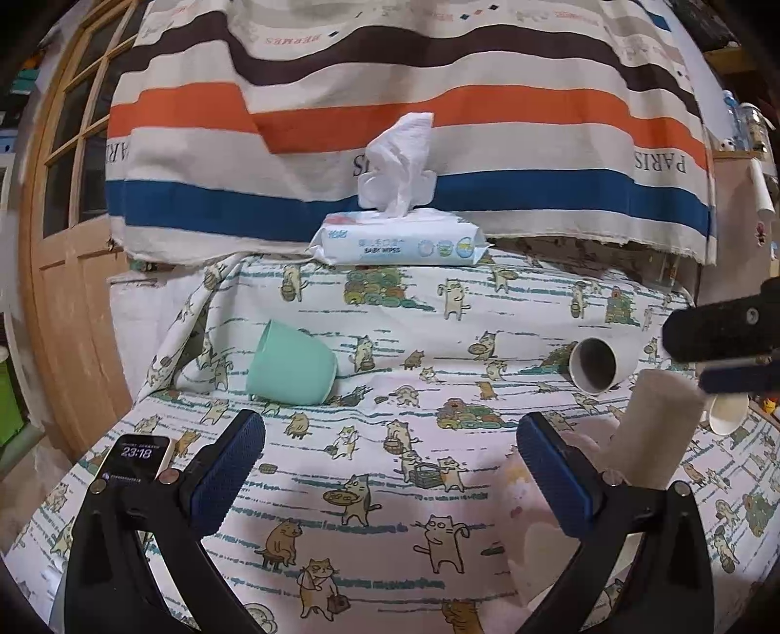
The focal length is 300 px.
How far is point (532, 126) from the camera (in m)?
0.340
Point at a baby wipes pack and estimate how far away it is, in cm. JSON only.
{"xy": [426, 236], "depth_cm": 34.3}
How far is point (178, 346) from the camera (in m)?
0.311
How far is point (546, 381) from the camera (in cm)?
39.1
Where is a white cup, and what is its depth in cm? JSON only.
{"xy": [599, 364], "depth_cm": 38.6}
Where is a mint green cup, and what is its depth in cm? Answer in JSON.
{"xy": [293, 368], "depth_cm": 31.4}
